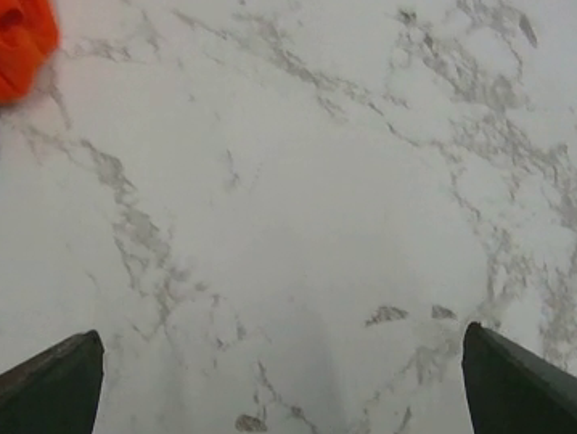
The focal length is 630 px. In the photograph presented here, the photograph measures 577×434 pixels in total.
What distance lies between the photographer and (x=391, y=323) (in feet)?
0.74

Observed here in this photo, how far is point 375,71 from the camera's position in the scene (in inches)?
11.28

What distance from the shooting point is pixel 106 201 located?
24.9cm

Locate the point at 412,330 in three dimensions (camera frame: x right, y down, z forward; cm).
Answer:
(4.4, 4.1, 22.5)

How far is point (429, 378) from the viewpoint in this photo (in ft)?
0.71

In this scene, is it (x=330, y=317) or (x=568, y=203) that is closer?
(x=330, y=317)

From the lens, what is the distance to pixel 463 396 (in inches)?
8.36

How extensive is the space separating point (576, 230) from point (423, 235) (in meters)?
0.06

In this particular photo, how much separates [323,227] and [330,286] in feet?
0.08

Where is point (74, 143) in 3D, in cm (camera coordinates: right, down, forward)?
(-8.9, -3.0, 26.3)

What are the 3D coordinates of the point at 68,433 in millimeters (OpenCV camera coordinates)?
(-44, 43, 123)

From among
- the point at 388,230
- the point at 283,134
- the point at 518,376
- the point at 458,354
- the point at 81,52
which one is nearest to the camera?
the point at 518,376

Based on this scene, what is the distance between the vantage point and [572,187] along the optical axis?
0.26 meters

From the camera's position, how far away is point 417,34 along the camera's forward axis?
0.979 ft

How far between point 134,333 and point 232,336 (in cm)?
3.5

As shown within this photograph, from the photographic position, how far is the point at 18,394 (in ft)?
0.33

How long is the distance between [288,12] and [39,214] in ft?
0.49

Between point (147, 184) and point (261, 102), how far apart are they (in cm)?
6.2

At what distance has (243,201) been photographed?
25.1 centimetres

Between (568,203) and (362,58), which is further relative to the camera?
(362,58)

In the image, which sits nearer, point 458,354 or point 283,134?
point 458,354

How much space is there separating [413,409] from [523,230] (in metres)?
0.09

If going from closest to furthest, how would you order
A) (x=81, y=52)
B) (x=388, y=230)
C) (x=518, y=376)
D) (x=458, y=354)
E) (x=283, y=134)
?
(x=518, y=376) < (x=458, y=354) < (x=388, y=230) < (x=283, y=134) < (x=81, y=52)
